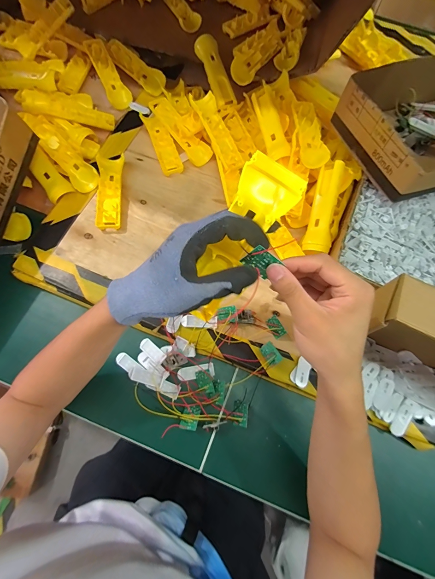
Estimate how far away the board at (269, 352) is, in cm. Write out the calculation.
Edges: (264, 344), (277, 364)
Physical size: about 3.8 cm
Size in pixels = sqrt((277 - 264)^2 + (364 - 344)^2) = 24 px
Focal length: about 270 px
Depth = focal length * physical size / size in pixels = 270 * 3.8 / 24 = 42.8 cm
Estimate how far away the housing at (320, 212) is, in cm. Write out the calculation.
Edges: (337, 160), (314, 253)
Physical size: about 16.9 cm
Size in pixels = sqrt((337 - 314)^2 + (253 - 160)^2) = 96 px
Depth = focal length * physical size / size in pixels = 270 * 16.9 / 96 = 47.5 cm
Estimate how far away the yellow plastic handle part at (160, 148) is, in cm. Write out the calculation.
Edges: (151, 113), (176, 173)
Physical size: about 13.6 cm
Size in pixels = sqrt((176 - 151)^2 + (173 - 113)^2) = 65 px
Depth = focal length * physical size / size in pixels = 270 * 13.6 / 65 = 56.5 cm
